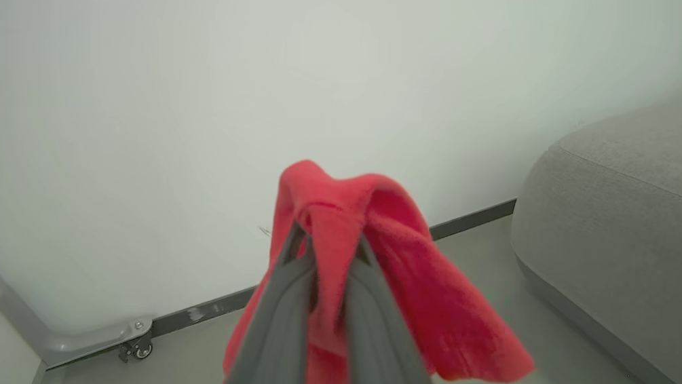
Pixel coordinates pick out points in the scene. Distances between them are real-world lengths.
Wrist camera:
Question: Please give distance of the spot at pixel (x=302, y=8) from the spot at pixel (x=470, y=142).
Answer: ~49.4 cm

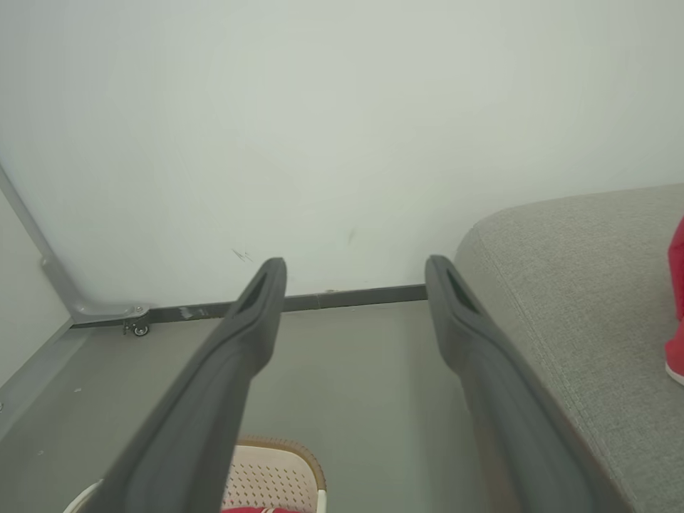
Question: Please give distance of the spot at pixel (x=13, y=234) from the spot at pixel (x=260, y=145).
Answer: ~66.3 cm

